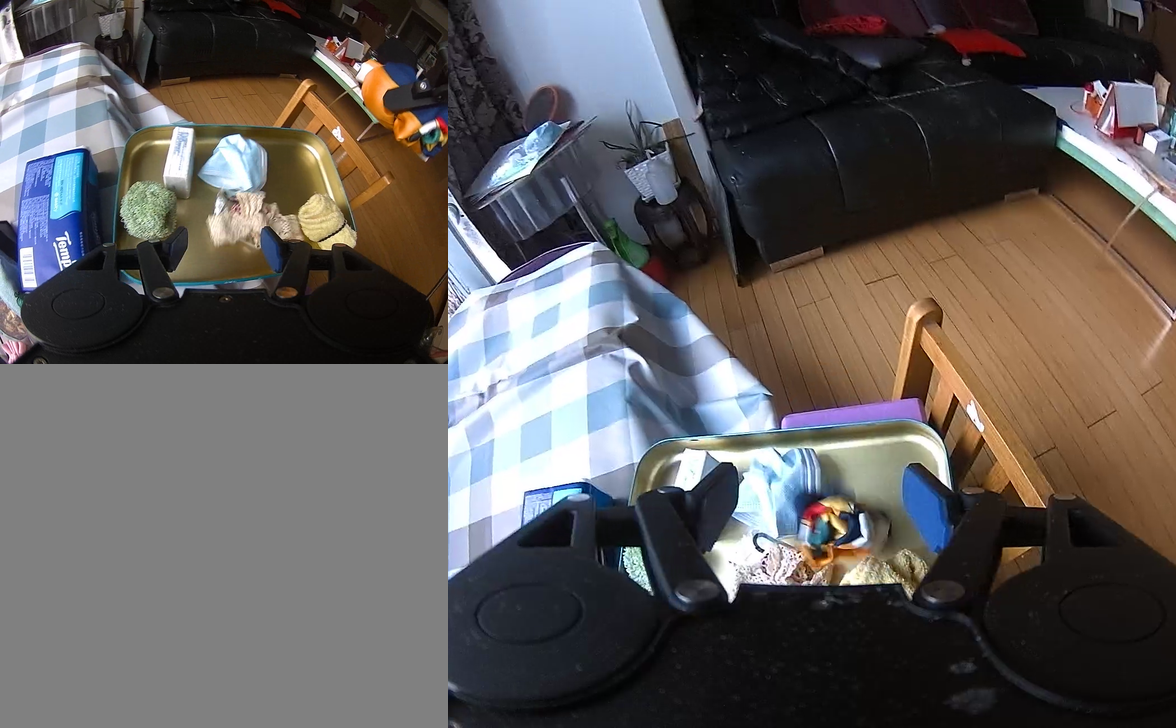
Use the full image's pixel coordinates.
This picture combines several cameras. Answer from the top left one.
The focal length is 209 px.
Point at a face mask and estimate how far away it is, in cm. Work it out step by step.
Position in the image: (238, 165)
Endpoints: (213, 150), (264, 185)
Size in pixels = √((264 - 213)² + (185 - 150)²) = 62 px
True size ≈ 8.0 cm
Distance from the camera = focal length · true size / size in pixels = 209 · 8.0 / 62 = 27.0 cm
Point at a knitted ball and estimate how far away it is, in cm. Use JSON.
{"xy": [148, 212], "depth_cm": 19.1}
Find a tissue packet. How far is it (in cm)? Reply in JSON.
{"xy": [179, 162], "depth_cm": 22.5}
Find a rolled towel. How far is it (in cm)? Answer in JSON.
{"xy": [324, 219], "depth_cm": 21.7}
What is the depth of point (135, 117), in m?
0.418
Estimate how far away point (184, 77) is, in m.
0.949
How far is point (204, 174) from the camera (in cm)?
27.1
